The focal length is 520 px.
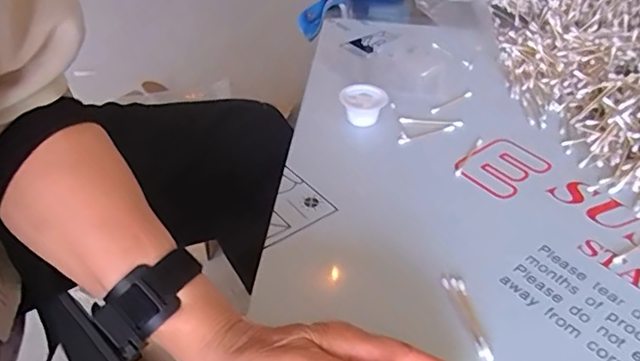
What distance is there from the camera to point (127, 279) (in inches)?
12.00

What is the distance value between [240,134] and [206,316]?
28.8 cm

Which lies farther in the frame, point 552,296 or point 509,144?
point 509,144

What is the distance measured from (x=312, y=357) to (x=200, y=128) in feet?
1.088

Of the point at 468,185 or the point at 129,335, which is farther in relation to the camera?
the point at 468,185

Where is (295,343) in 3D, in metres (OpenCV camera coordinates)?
(-0.014, 0.091, 0.288)

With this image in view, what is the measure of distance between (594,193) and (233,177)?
0.370 meters

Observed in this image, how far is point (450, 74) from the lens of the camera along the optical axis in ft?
2.301

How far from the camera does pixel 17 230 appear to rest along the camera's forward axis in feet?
1.055

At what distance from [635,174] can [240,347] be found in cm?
42.9

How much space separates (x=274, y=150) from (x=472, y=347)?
11.87 inches

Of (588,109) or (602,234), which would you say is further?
(588,109)

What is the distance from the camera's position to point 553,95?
0.646 meters

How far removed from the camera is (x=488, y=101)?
646 mm

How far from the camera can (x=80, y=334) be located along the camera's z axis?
1.033 ft

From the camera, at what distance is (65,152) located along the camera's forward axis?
305 millimetres

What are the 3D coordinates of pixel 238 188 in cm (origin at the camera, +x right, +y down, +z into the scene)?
(-8.7, 0.9, 56.1)

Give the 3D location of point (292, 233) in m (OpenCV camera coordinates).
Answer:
(-0.025, 0.048, 0.472)

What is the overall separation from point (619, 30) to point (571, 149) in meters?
0.190

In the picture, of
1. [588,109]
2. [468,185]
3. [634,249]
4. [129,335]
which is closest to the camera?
[129,335]

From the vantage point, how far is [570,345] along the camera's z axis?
15.17 inches

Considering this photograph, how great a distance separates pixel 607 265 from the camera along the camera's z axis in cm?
44.7

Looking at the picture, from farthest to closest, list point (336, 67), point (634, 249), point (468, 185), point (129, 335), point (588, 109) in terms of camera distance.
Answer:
point (336, 67)
point (588, 109)
point (468, 185)
point (634, 249)
point (129, 335)
